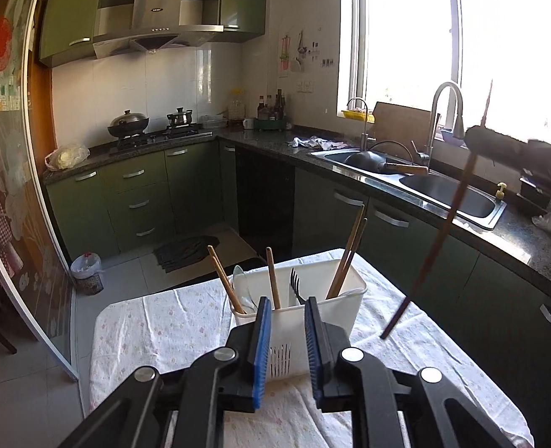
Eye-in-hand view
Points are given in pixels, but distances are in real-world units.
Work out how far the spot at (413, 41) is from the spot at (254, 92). About 1.40m.
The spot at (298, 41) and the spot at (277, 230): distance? About 1.39m.
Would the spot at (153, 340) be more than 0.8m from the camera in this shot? No.
